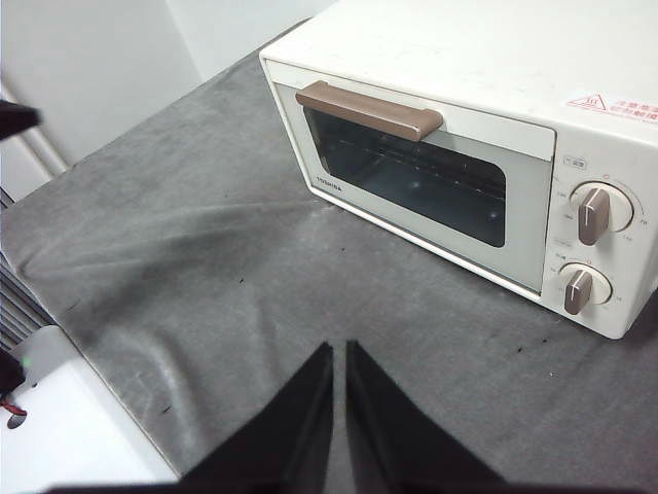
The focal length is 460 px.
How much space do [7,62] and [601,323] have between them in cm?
152.6

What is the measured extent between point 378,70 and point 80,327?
43.1cm

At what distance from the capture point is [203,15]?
4.673 ft

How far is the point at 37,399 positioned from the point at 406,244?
411 mm

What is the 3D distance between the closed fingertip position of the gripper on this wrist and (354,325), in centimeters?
32.8

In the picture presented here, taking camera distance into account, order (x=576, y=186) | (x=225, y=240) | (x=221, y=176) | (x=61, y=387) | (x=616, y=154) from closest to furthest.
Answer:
1. (x=616, y=154)
2. (x=576, y=186)
3. (x=61, y=387)
4. (x=225, y=240)
5. (x=221, y=176)

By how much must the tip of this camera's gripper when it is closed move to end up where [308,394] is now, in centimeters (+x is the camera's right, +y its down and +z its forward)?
(-0.7, 0.0, -3.2)

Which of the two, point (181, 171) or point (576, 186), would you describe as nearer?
point (576, 186)

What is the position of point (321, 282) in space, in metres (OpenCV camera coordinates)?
(-0.017, 0.040, 0.495)

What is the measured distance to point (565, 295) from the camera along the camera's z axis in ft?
1.078

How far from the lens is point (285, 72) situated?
1.441 ft

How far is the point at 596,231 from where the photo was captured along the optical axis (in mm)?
278

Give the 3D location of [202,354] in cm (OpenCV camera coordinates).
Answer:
(-13.5, 10.9, 46.5)

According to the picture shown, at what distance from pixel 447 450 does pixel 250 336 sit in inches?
16.22

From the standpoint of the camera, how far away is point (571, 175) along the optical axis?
0.283 meters

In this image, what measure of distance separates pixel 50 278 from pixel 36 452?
0.816 feet

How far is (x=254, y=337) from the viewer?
465 mm

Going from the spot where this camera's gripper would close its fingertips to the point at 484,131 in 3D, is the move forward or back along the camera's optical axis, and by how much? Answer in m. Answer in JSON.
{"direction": "forward", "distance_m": 0.187}

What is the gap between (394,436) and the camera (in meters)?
0.076

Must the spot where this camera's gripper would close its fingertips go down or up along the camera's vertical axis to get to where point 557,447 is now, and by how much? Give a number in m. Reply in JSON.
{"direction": "down", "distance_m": 0.115}

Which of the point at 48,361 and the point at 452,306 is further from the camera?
the point at 48,361

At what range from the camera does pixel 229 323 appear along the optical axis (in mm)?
484

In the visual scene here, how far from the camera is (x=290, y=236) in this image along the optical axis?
55.5cm

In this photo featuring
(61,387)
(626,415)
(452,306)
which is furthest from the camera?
(61,387)

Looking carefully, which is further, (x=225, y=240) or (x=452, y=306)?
(x=225, y=240)

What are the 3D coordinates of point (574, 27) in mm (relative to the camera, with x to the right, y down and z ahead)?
(170, -157, 335)

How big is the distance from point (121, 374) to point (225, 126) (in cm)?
45.2
